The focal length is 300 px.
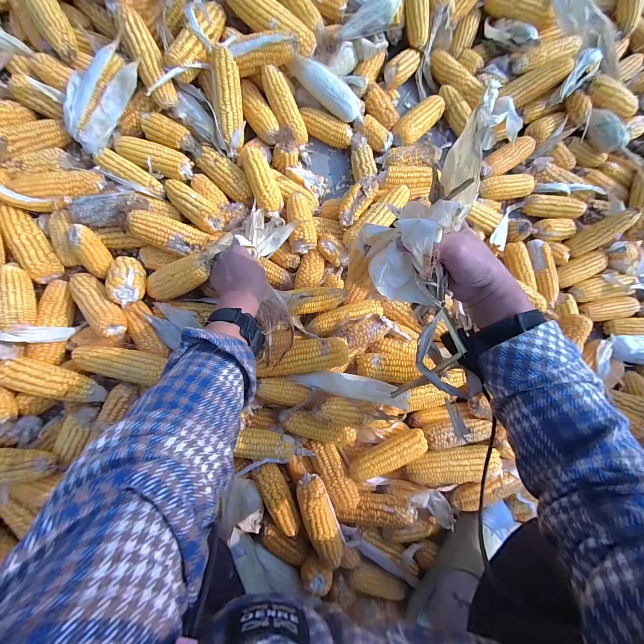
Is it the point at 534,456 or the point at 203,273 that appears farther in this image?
the point at 203,273

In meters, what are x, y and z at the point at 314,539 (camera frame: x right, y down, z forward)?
(-0.012, 0.340, 0.477)

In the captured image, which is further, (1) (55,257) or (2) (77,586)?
(1) (55,257)

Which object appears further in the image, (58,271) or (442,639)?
(58,271)

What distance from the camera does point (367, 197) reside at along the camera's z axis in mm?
573

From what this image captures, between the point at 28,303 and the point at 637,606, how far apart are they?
75.4cm

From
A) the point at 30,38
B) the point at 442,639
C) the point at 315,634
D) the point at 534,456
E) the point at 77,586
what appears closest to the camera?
the point at 77,586

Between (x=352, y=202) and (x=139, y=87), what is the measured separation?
43.3 cm

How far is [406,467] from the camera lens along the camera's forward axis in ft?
1.723

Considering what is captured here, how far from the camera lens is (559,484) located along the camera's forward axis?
275 millimetres

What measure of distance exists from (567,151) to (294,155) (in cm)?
62.1

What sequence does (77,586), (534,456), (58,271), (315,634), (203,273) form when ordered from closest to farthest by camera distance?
(77,586), (315,634), (534,456), (203,273), (58,271)

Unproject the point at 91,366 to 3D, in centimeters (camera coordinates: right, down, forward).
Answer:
(-35.1, 6.8, 46.4)

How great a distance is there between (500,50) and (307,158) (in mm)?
536

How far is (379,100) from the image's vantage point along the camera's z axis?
2.103 feet

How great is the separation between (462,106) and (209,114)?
0.533m

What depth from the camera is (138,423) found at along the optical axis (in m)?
0.261

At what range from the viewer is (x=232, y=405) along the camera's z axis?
0.324 m

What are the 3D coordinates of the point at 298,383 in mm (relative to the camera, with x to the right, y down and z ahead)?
(-38, 99, 493)

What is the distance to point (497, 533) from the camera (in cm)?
52.1

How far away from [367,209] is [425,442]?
16.86 inches

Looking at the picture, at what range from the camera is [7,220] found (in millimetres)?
508

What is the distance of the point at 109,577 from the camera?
164 millimetres
